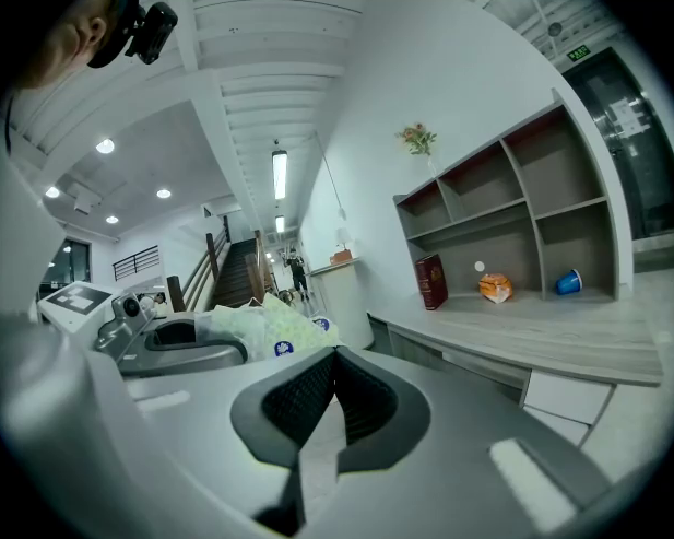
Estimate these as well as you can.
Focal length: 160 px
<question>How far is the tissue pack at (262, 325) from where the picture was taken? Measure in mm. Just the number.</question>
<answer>127</answer>
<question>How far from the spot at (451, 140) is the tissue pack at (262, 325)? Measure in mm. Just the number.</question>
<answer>1000</answer>
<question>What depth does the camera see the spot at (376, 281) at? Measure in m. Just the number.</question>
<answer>1.641</answer>
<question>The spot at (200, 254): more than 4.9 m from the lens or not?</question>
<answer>No</answer>
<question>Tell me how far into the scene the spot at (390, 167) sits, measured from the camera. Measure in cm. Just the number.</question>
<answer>101.4</answer>
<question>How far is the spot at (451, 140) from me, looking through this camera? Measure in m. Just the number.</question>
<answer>0.568</answer>
